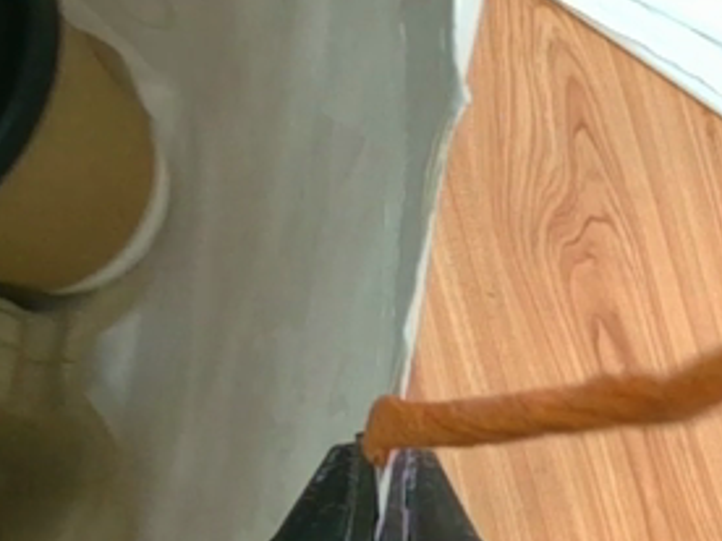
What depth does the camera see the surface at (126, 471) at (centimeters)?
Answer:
33.5 cm
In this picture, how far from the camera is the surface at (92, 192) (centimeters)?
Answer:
30.3 cm
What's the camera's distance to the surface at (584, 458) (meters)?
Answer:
0.428 m
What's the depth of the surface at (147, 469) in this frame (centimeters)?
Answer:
33.2 cm
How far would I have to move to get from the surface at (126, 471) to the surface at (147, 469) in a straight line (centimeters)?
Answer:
0.7 cm
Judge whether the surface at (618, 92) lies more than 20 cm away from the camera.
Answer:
yes
